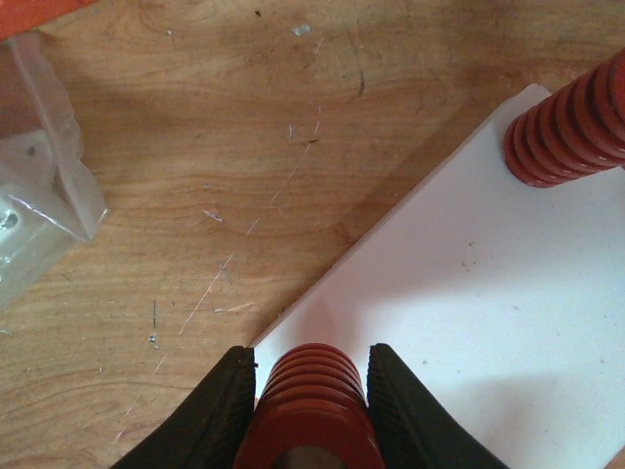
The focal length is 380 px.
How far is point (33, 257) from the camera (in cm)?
13.1
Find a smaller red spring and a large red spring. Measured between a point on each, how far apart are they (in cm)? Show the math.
Smaller red spring: at (569, 139), depth ≈ 11.1 cm
Large red spring: at (311, 405), depth ≈ 7.7 cm
Gap in the image plane ≈ 9.9 cm
Depth gap = 11.1 − 7.7 = 3.4 cm
Distance = √(gap in the image plane² + depth gap²) = √(9.9² + 3.4²) = 10.5 cm
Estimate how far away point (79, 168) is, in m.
0.118
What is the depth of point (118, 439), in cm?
14.7
